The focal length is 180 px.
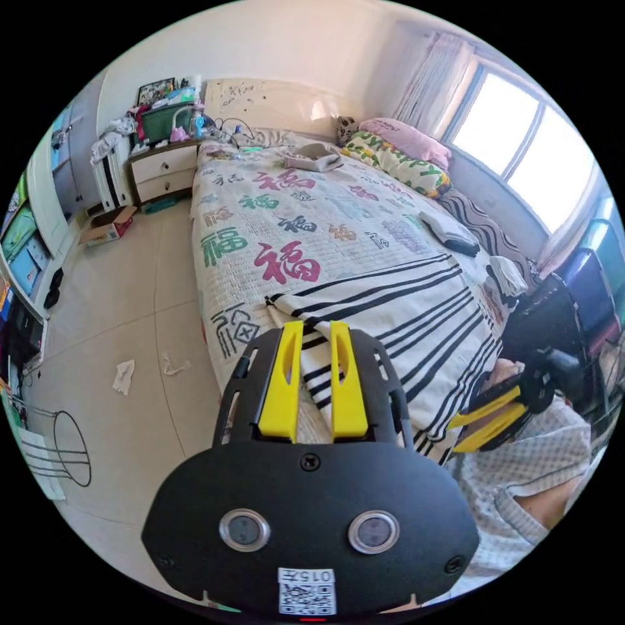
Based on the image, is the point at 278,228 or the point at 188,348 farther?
the point at 188,348

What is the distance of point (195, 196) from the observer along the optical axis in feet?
1.50

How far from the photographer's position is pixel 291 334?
107 millimetres

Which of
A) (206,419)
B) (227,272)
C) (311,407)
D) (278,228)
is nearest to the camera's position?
(311,407)

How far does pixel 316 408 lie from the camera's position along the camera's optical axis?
203 mm

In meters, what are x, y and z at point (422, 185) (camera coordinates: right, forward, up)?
(0.804, 1.018, 1.005)

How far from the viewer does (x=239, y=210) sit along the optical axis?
1.289ft

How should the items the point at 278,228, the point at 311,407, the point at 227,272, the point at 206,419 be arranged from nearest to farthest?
the point at 311,407 < the point at 227,272 < the point at 278,228 < the point at 206,419

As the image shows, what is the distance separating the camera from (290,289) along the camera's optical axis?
29.6cm

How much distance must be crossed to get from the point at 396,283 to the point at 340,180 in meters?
0.63

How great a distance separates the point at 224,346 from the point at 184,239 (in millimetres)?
1067

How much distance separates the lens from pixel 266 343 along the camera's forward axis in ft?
0.33

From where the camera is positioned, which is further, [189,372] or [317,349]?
[189,372]

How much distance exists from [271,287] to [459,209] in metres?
1.64

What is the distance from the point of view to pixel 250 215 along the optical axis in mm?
388

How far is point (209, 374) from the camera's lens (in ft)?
2.00

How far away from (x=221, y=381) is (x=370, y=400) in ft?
0.76

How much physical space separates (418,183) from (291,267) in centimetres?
143.1

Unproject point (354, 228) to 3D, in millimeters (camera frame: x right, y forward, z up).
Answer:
(103, 444, 241)

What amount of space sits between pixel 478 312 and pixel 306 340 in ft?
1.69

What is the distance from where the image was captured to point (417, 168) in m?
0.98

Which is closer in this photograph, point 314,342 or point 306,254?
point 314,342

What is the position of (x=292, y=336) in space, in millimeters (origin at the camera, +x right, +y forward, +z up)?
(-14, 106, -10)
